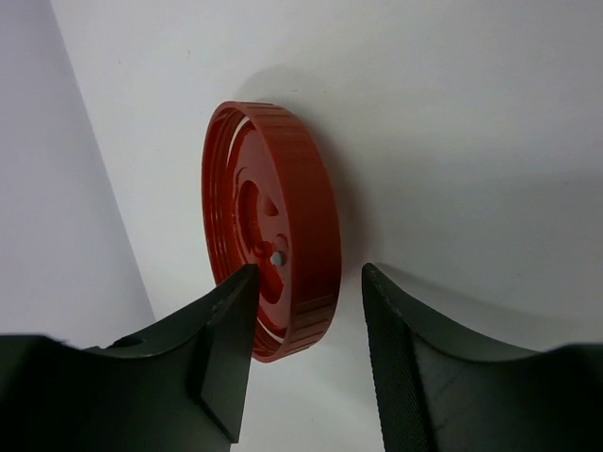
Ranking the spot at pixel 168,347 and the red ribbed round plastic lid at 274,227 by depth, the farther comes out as the red ribbed round plastic lid at 274,227.
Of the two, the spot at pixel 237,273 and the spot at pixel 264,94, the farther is the spot at pixel 264,94.
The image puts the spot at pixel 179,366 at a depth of 6.3 cm.
